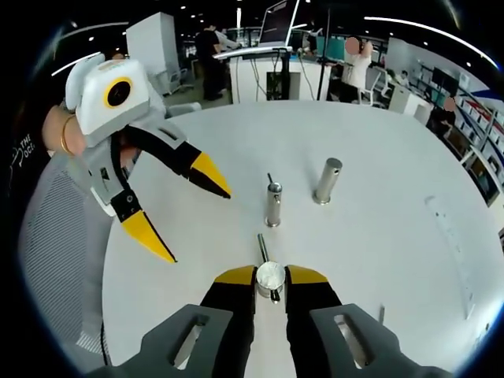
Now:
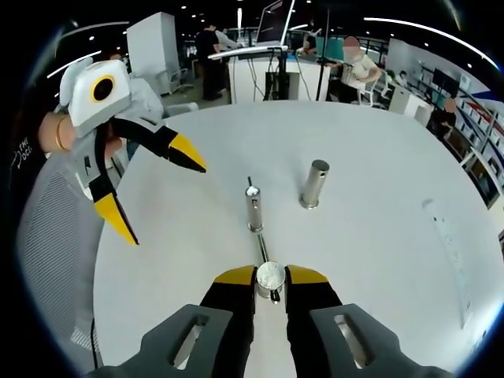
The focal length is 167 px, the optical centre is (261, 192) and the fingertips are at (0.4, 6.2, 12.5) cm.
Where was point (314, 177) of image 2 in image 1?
[328, 174]
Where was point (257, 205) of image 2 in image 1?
[279, 200]
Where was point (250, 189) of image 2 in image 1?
[272, 185]
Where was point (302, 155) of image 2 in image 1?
[311, 154]
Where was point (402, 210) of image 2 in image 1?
[405, 206]
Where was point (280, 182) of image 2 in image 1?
[292, 178]
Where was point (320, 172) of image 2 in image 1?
[334, 169]
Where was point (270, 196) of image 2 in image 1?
[284, 193]
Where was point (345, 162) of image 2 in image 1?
[352, 161]
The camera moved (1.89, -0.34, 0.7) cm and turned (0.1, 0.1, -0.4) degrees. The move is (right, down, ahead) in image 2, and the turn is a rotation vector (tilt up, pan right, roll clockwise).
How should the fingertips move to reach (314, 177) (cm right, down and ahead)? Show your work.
In image 1: (328, 174)
Lens distortion: too large to triangulate
Depth by eye ≈ 17.2 cm
Right of the camera = (x - centre x) * depth / focal length = (314 - 261) * 17.2 / 167 = 5.5 cm
Down from the camera = (y - centre y) * depth / focal length = (177 - 192) * 17.2 / 167 = -1.5 cm
Offset = (right, down, depth) - fingertips = (5.5, -1.5, 17.2) - (0.4, 6.2, 12.5) = (5.1, -7.7, 4.7) cm
Would closing now pinch that exact spot? no
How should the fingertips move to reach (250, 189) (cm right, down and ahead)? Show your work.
In image 1: (272, 185)
Lens distortion: small
Without the rotation = (272, 185) rotated by (-0.1, -0.1, 0.4) degrees = (272, 185)
Shift in x = 272 - 250 = 22 px
Pixels from centre = 272 - 261 = 11 px
Depth = (focal length * move right - pixels from centre * move ahead) / shift = (167 * 1.89 - 11 * 0.7) / 22 = (315.63 - 7.7) / 22 = 307.93 / 22 = 14.0 cm
Right of the camera = (x - centre x) * depth / focal length = (250 - 261) * 14.0 / 167 = -0.9 cm
Down from the camera = (y - centre y) * depth / focal length = (189 - 192) * 14.0 / 167 = -0.3 cm
Offset = (right, down, depth) - fingertips = (-0.9, -0.3, 14.0) - (0.4, 6.2, 12.5) = (-1.3, -6.5, 1.5) cm
Would closing now pinch that exact spot? no
